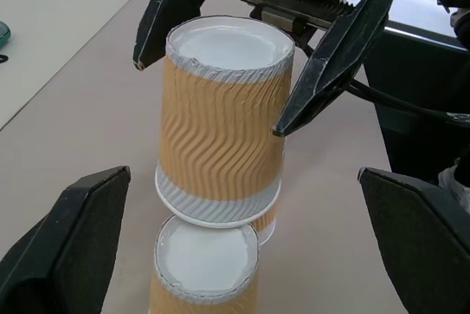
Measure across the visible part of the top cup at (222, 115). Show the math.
Physical size ~ 9.5 cm
Edges: (211, 226), (233, 17)
Size in pixels = sqrt((233 - 211)**2 + (226 - 17)**2) = 210 px
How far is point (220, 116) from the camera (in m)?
0.133
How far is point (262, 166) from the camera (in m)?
0.153
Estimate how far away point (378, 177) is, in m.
0.091
